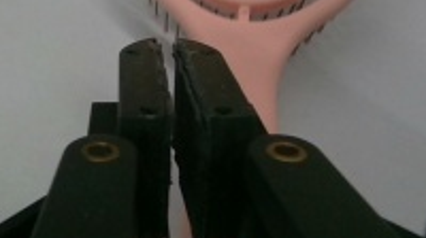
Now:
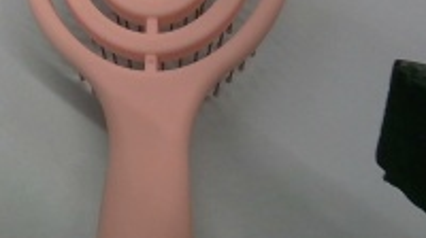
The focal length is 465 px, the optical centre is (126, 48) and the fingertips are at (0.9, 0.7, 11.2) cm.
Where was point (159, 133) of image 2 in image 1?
[251, 79]
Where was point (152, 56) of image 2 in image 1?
[245, 7]
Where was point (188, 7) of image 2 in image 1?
out of view
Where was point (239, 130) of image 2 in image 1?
[320, 85]
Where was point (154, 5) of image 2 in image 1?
out of view
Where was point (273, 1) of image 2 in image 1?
out of view
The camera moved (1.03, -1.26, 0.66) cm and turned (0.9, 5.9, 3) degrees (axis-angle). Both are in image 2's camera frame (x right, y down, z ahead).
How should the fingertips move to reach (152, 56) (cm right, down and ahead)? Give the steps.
Same point in image 1: (245, 7)
Lens distortion: small
Corrected for the turn = (245, 7) rotated by (-0.9, -5.9, -3) degrees = (193, 10)
Disparity in y = 10 - 56 = -46 px
Pixels from centre = 10 - 48 = -38 px
Depth = (focal length * move down - pixels from centre * move ahead) / disparity = (465 * (-1.26) - (-38) * 0.66) / (-46) = (-585.9 - (-25.08)) / (-46) = -560.82 / (-46) = 12.2 cm
Right of the camera = (x - centre x) * depth / focal length = (152 - 126) * 12.2 / 465 = 0.7 cm
Down from the camera = (y - centre y) * depth / focal length = (56 - 48) * 12.2 / 465 = 0.2 cm
Offset = (right, down, depth) - fingertips = (0.7, 0.2, 12.2) - (0.9, 0.7, 11.2) = (-0.2, -0.5, 1.0) cm
If I closed now, would that point be between the fingertips? maybe
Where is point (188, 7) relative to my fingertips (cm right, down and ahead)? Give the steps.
Same point in image 1: out of view, so can't triangulate
Estimated depth ≈ 11.2 cm
Right of the camera = (x - centre x) * depth / focal length = (188 - 126) * 11.2 / 465 = 1.5 cm
Down from the camera = (y - centre y) * depth / focal length = (7 - 48) * 11.2 / 465 = -1.0 cm
Offset = (right, down, depth) - fingertips = (1.5, -1.0, 11.2) - (0.9, 0.7, 11.2) = (0.6, -1.7, 0.0) cm
If I closed now, would that point be between the fingertips? maybe
